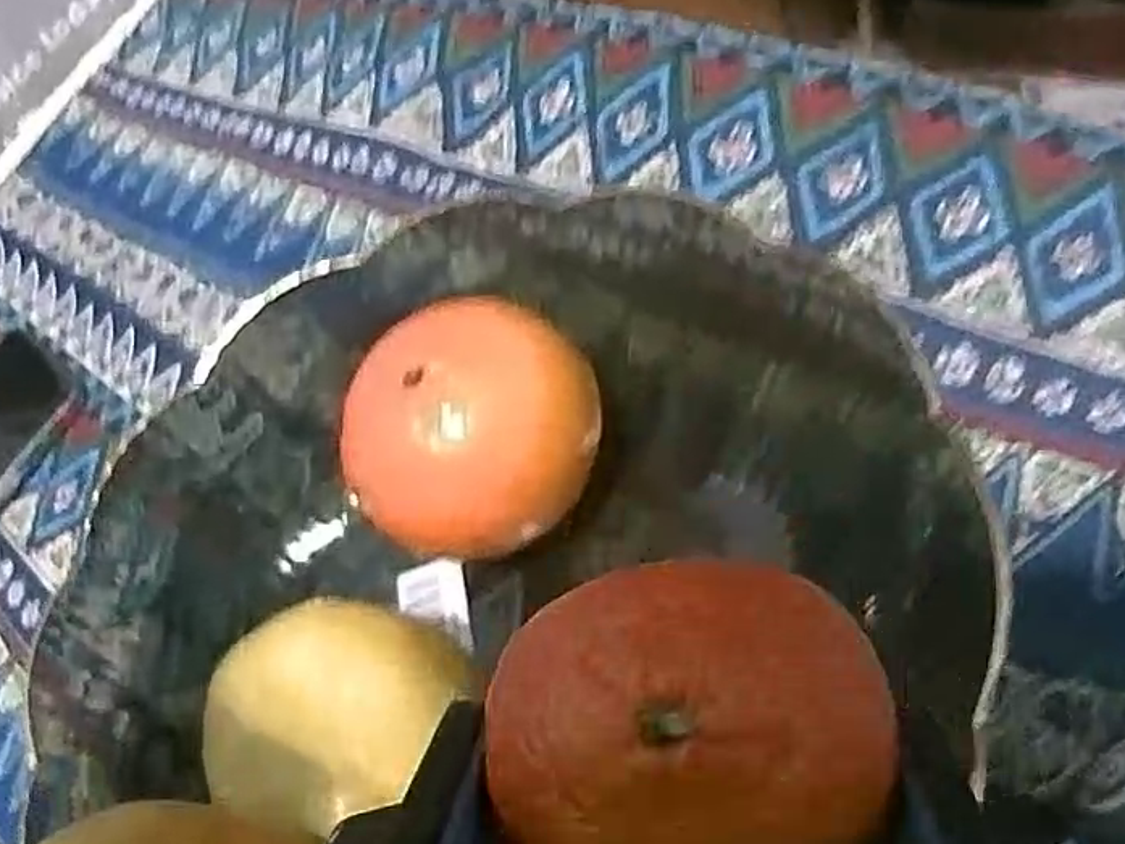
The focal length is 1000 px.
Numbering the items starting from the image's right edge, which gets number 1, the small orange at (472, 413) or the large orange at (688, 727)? the large orange
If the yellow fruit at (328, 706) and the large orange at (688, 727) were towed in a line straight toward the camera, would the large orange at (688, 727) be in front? yes
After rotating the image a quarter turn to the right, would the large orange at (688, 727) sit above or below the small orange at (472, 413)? below
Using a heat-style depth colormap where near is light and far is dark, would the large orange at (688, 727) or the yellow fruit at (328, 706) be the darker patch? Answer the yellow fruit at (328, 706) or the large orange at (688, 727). the yellow fruit
